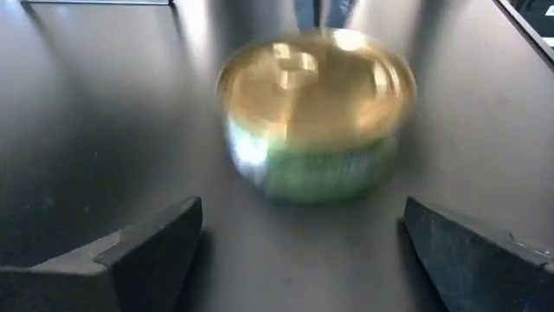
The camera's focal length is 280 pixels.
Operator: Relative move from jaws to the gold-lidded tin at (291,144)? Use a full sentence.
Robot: Expressed in the hand's own frame, the displacement to the gold-lidded tin is 0.6 cm left, 2.6 cm up and 0.1 cm back.
